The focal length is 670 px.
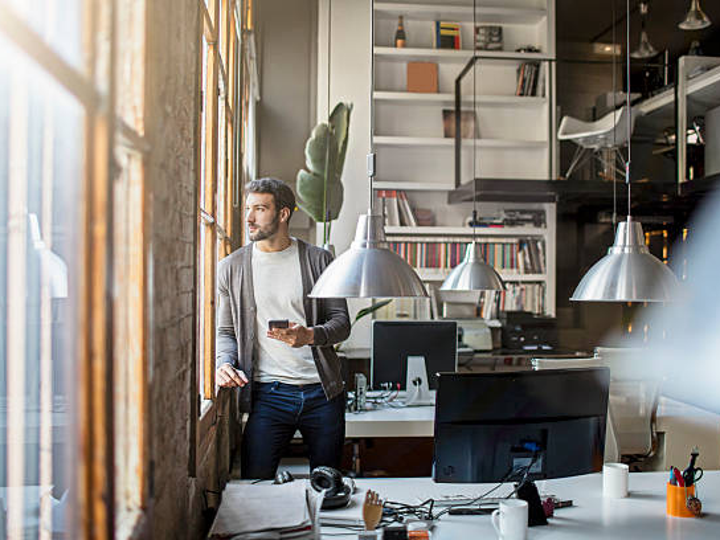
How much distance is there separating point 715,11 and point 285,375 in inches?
227

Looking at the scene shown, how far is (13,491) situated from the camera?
4.04 feet

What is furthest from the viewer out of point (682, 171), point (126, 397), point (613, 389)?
point (682, 171)

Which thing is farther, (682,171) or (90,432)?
(682,171)

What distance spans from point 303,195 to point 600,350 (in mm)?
2266

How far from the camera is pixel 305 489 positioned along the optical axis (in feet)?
6.46

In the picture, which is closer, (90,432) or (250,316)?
(90,432)

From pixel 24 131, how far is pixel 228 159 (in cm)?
240

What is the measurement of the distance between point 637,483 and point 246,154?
3699 millimetres

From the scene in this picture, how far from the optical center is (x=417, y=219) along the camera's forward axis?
19.2 ft

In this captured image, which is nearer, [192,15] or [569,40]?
[192,15]

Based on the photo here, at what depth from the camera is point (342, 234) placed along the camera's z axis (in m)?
5.67

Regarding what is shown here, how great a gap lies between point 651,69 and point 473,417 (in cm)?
625

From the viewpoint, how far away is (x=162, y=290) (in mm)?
1389

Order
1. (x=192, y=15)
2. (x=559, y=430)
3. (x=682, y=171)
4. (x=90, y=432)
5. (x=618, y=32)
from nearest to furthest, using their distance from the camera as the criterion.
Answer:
(x=90, y=432), (x=192, y=15), (x=559, y=430), (x=682, y=171), (x=618, y=32)

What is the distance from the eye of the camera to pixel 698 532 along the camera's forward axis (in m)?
1.91

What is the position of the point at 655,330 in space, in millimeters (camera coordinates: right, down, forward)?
(2933, 597, 6682)

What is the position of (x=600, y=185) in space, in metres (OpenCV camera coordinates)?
(1.89, -0.66, 5.30)

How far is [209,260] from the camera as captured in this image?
2563 millimetres

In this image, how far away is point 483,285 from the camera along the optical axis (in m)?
3.85

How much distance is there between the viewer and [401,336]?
372 cm

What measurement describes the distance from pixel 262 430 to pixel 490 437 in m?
1.20

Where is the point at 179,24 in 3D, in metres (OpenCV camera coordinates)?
(-0.42, -0.58, 1.58)
